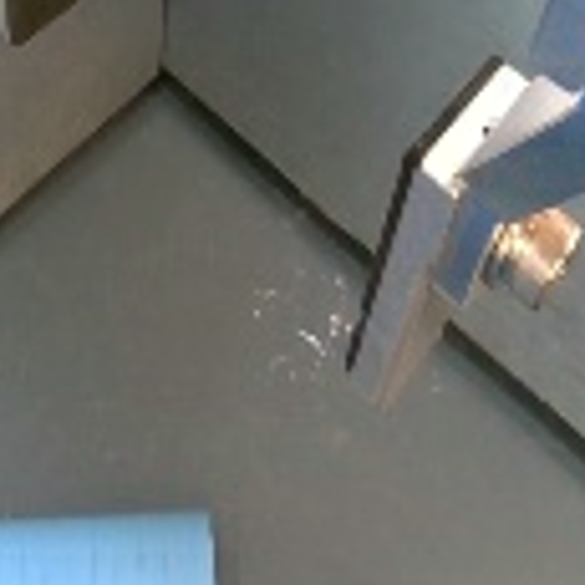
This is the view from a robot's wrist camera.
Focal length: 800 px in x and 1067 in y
At what distance from the camera does the point at (x=195, y=460) appear? (in centimeters)
About 31.5 centimeters.
What is the depth value of the board at (x=236, y=94)? (in centimeters)
About 39.1 centimeters.
Looking at this photo, what's the depth of the point at (x=206, y=541)? (in centimeters)
It's about 27.0 centimeters away.
Quick one: depth of the point at (x=394, y=2)? (in centimeters)
Somewhere near 36.5 centimeters.
